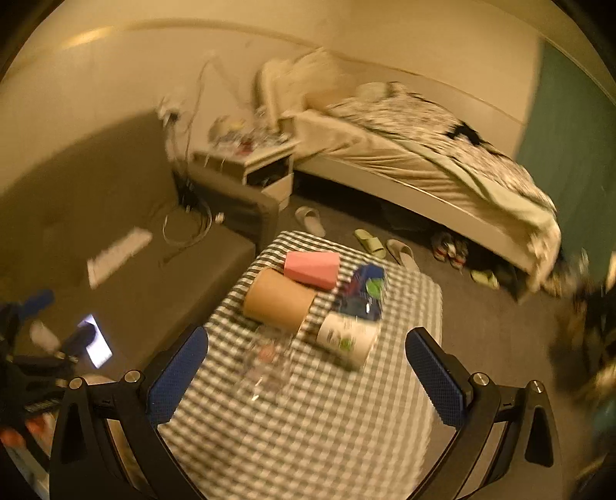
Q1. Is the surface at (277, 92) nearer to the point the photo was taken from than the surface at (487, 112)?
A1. Yep

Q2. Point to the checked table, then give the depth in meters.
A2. (327, 442), 0.25 m

